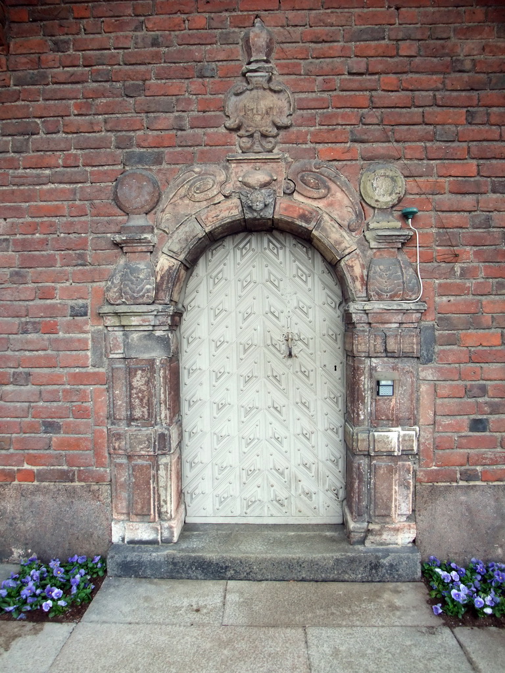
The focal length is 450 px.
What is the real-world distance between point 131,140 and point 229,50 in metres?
0.92

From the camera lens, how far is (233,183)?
3.11m

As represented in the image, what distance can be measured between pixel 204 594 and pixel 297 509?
3.01 ft

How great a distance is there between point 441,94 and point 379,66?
1.54 ft

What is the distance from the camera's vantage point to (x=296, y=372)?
11.2 feet

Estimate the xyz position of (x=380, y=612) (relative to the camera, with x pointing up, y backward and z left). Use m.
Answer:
(-1.71, -2.75, -0.79)

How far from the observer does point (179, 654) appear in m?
2.44

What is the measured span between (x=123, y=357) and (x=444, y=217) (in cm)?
244

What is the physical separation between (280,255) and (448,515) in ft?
7.30

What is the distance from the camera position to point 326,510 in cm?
344

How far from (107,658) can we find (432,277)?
10.00 ft

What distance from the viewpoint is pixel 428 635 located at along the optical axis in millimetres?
2572

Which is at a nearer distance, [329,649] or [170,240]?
[329,649]

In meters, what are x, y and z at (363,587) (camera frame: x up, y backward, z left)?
(-1.68, -2.98, -0.74)

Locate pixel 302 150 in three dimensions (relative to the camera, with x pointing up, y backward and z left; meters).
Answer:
(1.29, -3.10, -0.35)

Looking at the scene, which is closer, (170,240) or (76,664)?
(76,664)

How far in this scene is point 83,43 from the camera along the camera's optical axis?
3137 mm

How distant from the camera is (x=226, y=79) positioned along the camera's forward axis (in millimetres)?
3100

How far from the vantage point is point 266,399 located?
343cm

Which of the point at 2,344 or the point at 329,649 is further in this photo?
the point at 2,344

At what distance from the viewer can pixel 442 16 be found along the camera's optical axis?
10.1 feet
